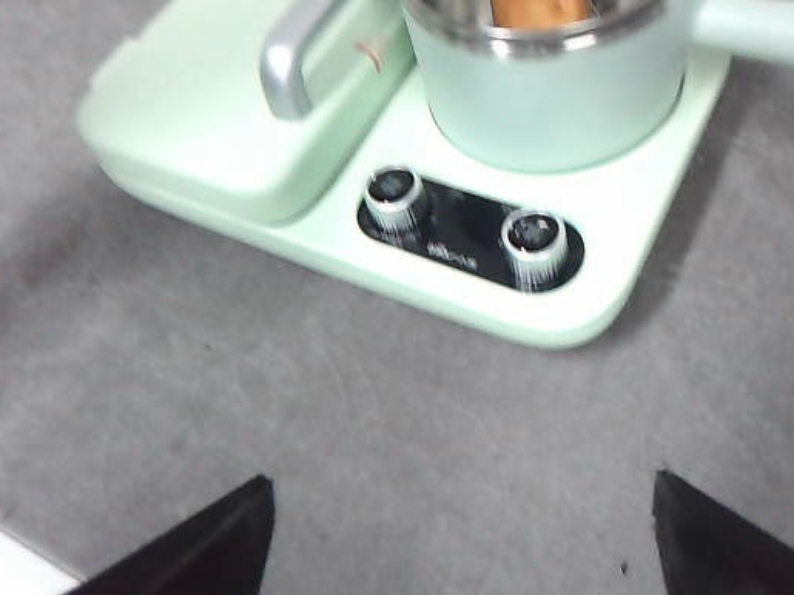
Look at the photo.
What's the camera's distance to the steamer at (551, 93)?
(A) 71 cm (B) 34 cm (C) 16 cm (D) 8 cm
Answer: (B)
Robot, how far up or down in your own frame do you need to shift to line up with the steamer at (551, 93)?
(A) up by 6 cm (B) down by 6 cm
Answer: (A)
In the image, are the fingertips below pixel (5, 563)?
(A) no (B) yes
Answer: (A)
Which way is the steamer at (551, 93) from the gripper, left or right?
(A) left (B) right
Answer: (B)
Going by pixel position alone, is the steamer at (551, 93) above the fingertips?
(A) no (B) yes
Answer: (B)
